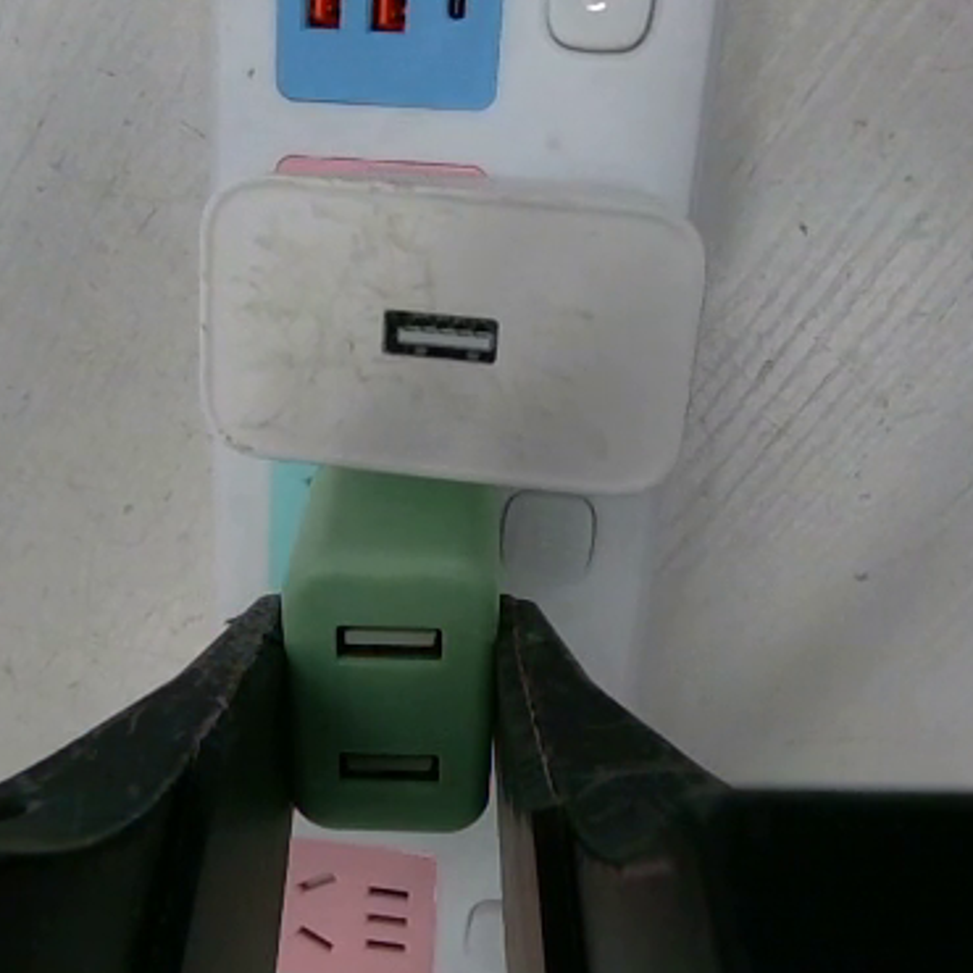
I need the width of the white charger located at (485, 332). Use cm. 3.1
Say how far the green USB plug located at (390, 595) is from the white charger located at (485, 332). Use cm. 3.2
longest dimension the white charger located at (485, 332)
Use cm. 5.3
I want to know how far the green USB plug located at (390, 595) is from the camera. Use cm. 11.9
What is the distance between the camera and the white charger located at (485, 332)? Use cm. 11.0
